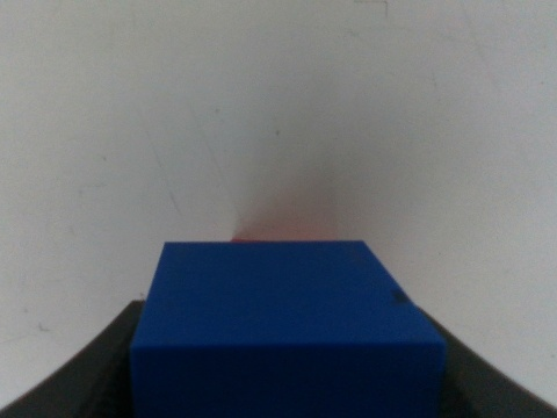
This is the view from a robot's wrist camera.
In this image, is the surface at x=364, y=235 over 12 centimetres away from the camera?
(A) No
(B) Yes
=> B
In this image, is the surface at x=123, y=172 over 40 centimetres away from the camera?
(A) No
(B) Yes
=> A
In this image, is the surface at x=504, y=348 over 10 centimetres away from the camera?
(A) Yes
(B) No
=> A
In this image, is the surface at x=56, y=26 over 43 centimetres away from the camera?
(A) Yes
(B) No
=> B
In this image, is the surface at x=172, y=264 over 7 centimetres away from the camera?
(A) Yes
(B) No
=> A
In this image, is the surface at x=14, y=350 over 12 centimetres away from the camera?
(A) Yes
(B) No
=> A
